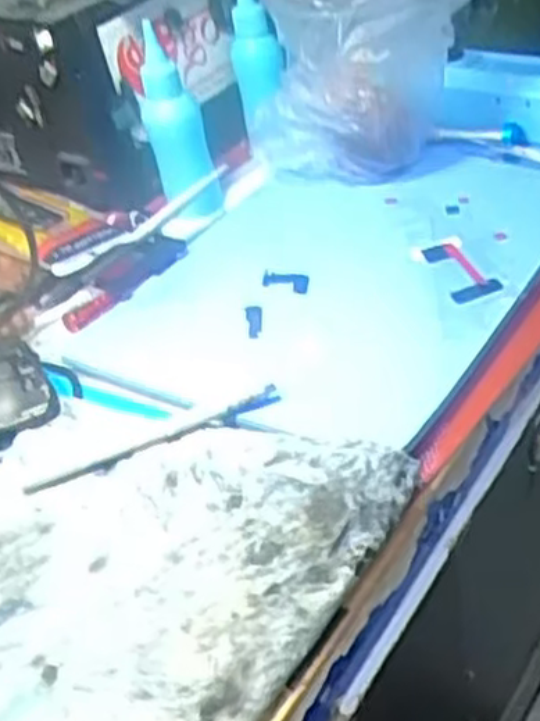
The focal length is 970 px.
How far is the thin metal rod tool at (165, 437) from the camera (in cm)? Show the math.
Edges: (33, 494), (279, 393)
True span across the view ≈ 12.4 cm
Span in pixels = √((279 - 33)² + (494 - 393)²) = 266 px
Distance from the camera = focal length × true span / span in pixels = 970 × 12.4 / 266 = 45.2 cm
